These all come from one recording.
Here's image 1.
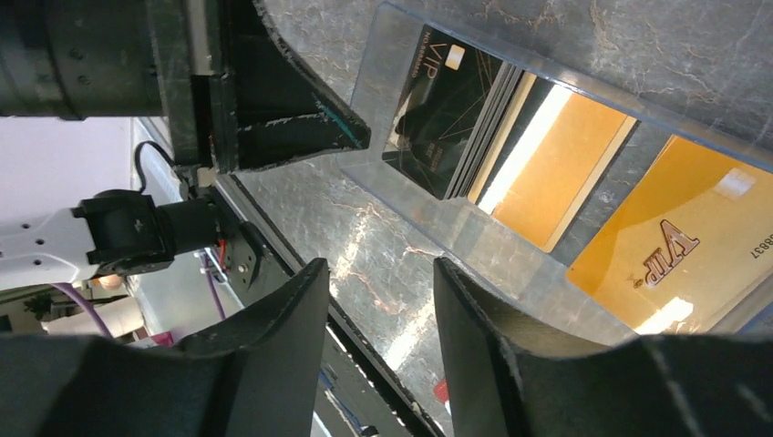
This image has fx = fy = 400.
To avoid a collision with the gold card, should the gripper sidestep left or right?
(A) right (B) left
B

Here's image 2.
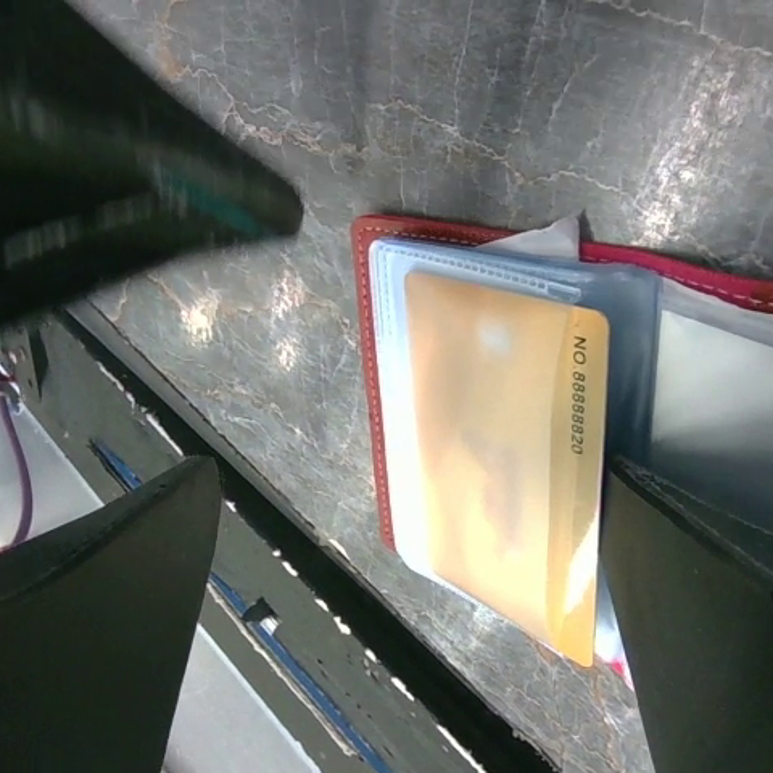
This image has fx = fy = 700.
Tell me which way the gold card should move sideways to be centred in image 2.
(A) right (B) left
B

